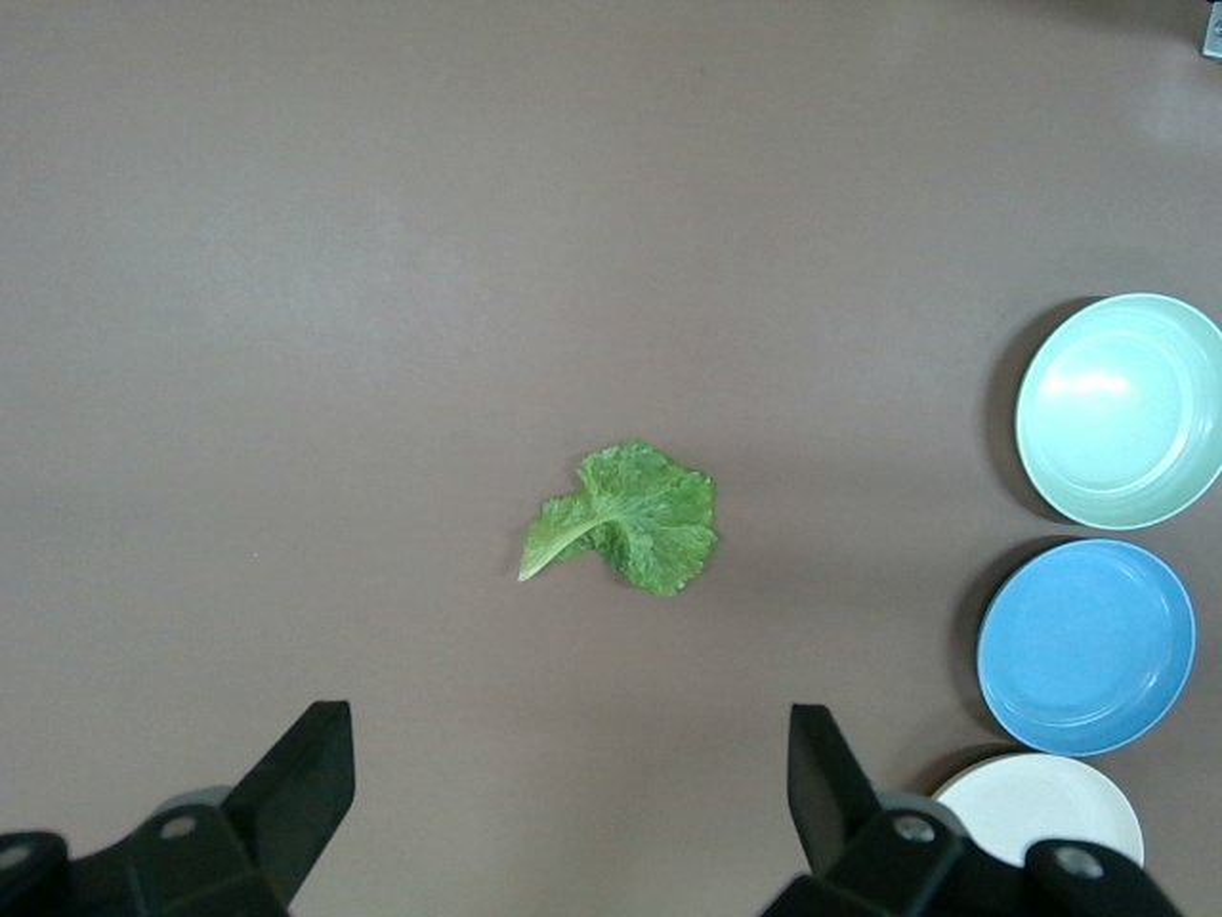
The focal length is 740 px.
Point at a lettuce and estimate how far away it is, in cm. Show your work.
Location: (627, 518)
Edges: (541, 506), (712, 526)
Apparent span = √((712 - 541)² + (526 - 506)²) = 172 px
Actual span ≈ 14.3 cm
Depth = focal length × actual span / apparent span = 740 × 14.3 / 172 = 61.5 cm
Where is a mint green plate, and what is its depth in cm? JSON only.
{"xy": [1123, 409], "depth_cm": 63.7}
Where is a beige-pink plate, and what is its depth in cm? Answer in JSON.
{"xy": [1041, 807], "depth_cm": 67.9}
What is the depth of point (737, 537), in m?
0.635
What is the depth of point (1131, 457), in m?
0.642
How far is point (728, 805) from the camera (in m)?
0.667
